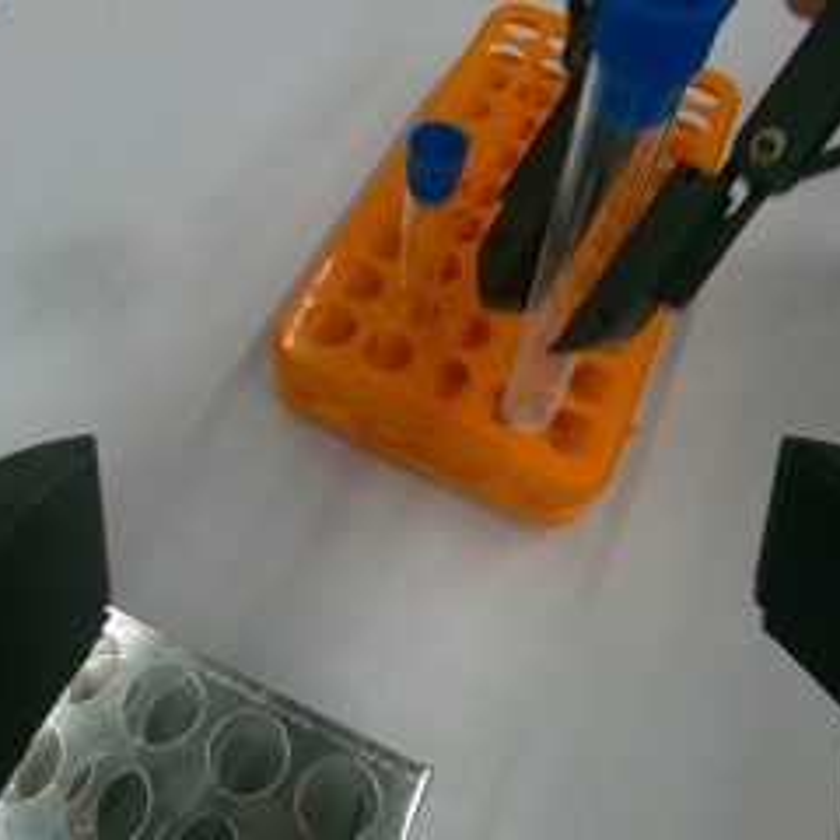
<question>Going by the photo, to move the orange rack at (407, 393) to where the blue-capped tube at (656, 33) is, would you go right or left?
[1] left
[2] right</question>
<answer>[2] right</answer>
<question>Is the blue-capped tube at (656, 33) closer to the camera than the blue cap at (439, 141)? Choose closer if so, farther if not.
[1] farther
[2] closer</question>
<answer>[2] closer</answer>
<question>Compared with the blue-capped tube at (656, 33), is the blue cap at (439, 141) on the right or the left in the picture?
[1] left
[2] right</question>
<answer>[1] left</answer>
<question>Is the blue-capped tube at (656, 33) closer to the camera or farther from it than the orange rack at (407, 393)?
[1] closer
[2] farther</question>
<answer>[1] closer</answer>
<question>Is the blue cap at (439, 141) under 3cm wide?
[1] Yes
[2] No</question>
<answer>[1] Yes</answer>
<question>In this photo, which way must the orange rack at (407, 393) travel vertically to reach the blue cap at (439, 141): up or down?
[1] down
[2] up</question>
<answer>[2] up</answer>
